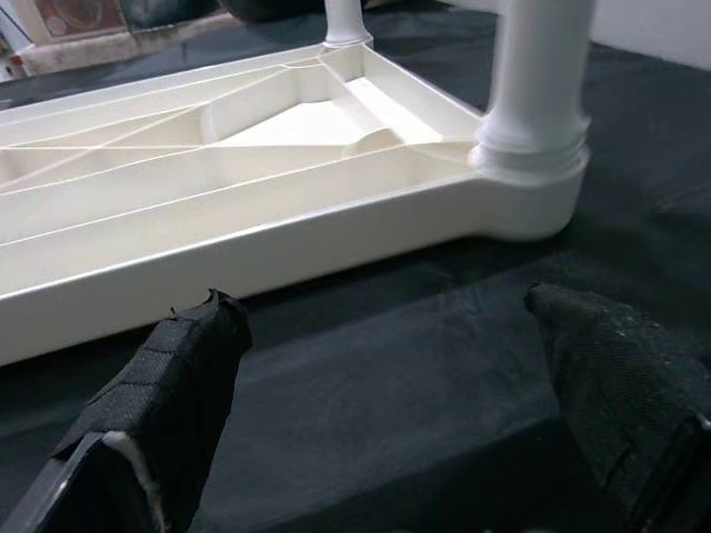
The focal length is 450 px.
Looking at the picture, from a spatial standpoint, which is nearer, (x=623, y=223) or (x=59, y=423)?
(x=59, y=423)

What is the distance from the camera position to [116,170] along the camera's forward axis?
0.241 metres

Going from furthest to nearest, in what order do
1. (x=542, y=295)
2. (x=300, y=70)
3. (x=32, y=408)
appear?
(x=300, y=70)
(x=32, y=408)
(x=542, y=295)

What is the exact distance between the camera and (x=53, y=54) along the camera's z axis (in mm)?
934

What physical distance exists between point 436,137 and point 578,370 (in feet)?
0.766

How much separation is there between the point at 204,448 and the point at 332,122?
31.1 centimetres

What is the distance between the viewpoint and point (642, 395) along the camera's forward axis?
0.218 ft

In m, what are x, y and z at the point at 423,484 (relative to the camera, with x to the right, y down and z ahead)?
(0.018, 0.062, 0.126)

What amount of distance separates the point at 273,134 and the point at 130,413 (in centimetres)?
31.3

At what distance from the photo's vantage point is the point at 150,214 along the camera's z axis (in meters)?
0.193

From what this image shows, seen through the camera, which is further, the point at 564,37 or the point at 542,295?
the point at 564,37

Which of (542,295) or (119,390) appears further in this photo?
(542,295)

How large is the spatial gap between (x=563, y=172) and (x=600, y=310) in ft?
0.425

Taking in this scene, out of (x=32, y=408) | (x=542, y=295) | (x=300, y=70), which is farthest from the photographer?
(x=300, y=70)

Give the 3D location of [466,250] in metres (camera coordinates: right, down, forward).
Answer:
(0.048, -0.008, 0.203)

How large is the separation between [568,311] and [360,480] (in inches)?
3.10

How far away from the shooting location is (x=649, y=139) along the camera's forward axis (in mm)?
269

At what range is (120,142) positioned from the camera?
0.292 metres

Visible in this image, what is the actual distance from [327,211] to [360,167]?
38 millimetres

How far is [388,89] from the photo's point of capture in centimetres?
36.7

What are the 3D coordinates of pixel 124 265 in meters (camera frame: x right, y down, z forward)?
(-0.087, 0.000, 0.165)

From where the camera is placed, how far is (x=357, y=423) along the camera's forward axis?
14.2 cm

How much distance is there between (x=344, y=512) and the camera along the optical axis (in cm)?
12.3
